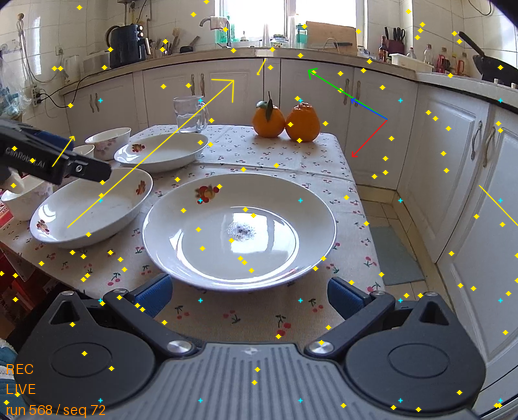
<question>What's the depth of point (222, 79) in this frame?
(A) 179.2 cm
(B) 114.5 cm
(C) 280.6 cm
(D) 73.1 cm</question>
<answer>B</answer>
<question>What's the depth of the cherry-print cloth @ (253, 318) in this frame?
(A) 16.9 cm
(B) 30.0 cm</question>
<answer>A</answer>
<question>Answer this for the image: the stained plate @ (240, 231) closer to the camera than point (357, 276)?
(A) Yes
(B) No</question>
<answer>B</answer>
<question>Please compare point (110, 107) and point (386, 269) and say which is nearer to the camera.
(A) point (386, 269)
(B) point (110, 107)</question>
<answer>A</answer>
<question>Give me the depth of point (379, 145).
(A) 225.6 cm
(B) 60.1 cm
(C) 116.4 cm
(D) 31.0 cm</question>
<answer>C</answer>
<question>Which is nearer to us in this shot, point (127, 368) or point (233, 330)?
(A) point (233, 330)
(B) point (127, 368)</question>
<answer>B</answer>
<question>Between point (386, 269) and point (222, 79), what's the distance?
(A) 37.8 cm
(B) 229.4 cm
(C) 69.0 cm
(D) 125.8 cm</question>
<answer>D</answer>
